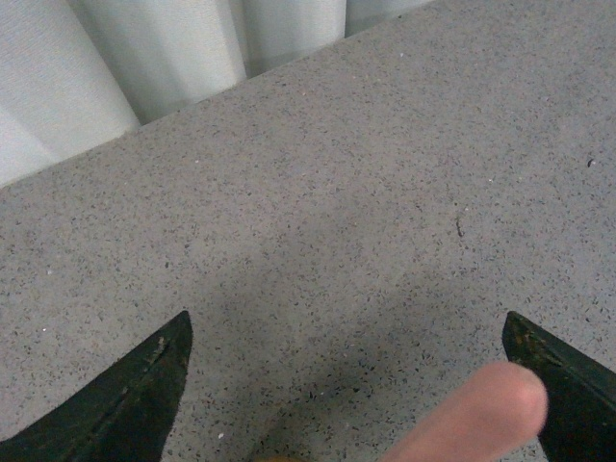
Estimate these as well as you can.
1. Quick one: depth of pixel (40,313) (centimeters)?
I'd estimate 26.0 cm.
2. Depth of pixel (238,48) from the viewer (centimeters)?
Somewhere near 33.8 cm.
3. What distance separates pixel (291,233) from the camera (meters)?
It's about 0.282 m away.
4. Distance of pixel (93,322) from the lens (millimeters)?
Somewhere near 256 mm.
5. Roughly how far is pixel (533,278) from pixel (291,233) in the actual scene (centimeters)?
Roughly 17.2 cm.
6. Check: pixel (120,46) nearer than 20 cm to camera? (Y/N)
N
